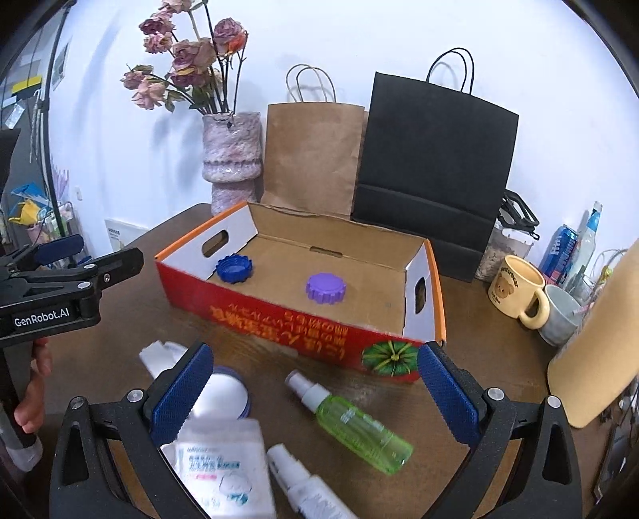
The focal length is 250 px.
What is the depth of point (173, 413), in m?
0.064
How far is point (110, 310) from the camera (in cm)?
25.8
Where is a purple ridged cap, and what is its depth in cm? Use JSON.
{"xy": [326, 288], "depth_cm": 32.1}
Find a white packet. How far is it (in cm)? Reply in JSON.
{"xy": [224, 471], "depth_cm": 11.0}
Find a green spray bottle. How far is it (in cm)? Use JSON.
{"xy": [352, 423], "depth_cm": 16.4}
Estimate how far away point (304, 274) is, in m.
0.374
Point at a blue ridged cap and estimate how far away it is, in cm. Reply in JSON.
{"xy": [235, 270], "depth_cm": 33.3}
